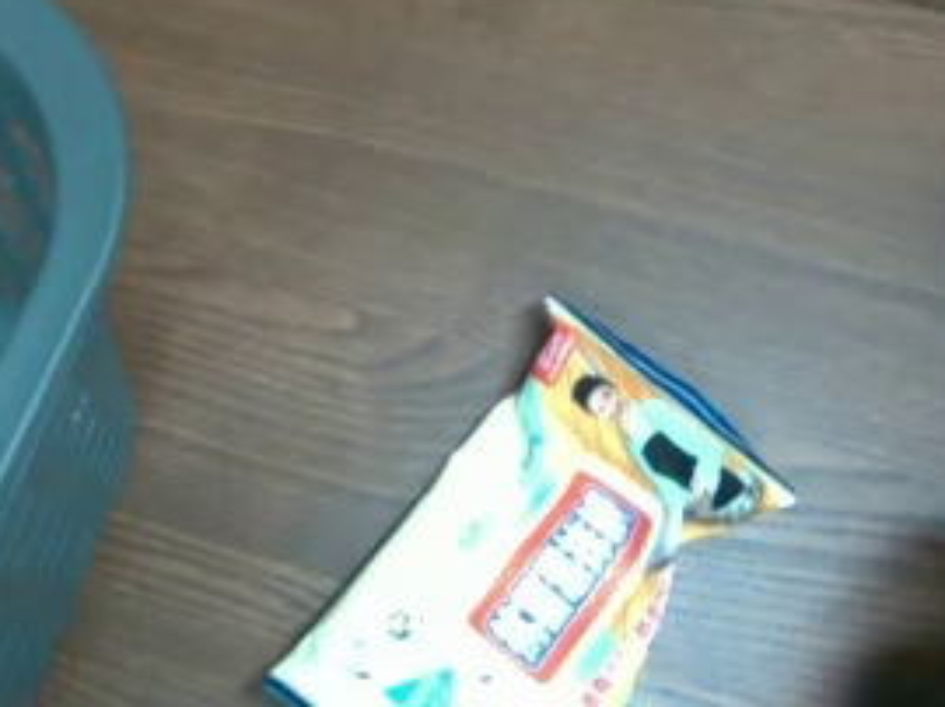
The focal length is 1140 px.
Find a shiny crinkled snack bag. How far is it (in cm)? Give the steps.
Pixel: (463, 666)
Opposite edges: (417, 500), (639, 665)
Size in the image = √((639 − 417)² + (665 − 500)²) = 277 px
True size ≈ 11.8 cm
Distance from the camera = focal length × true size ÷ size in the image = 1140 × 11.8 ÷ 277 = 48.6 cm
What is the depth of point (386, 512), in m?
0.53
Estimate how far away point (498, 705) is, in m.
0.47
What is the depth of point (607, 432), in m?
0.51
